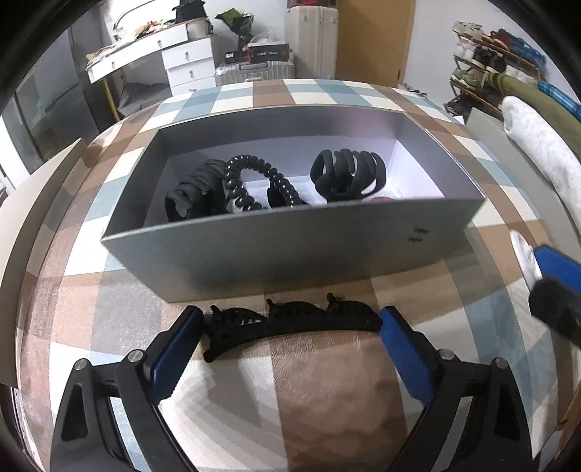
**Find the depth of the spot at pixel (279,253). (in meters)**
about 0.092 meters

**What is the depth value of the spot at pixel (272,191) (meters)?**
about 0.153 meters

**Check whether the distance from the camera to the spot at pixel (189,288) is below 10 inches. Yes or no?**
yes

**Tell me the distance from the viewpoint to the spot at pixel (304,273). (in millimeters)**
about 111 millimeters

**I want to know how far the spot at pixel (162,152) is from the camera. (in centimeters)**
about 12.5 centimeters

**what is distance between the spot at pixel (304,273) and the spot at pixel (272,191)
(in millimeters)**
about 70 millimeters

